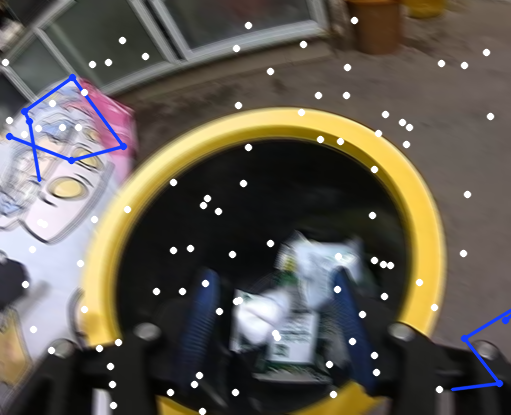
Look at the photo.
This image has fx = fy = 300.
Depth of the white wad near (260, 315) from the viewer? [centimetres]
32 centimeters
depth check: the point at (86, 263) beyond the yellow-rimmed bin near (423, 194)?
yes
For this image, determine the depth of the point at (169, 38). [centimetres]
106 centimeters
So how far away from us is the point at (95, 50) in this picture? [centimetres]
111 centimeters
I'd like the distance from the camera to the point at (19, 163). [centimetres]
34 centimeters
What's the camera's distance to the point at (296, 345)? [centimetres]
32 centimeters
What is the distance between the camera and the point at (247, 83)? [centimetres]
114 centimeters
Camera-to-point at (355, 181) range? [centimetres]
24 centimeters
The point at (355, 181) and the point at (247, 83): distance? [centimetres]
103 centimeters
